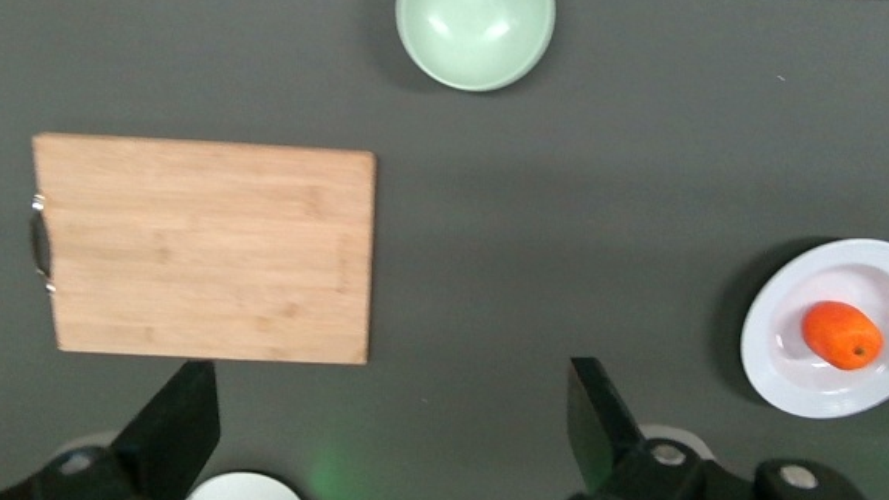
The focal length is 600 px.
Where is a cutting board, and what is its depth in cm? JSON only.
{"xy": [195, 250], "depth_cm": 61.8}
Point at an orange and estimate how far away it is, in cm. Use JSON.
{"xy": [841, 335], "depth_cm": 62.9}
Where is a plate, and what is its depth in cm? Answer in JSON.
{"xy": [866, 273], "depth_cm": 64.8}
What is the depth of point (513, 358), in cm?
68.1
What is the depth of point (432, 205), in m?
0.629
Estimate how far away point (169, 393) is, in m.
0.131
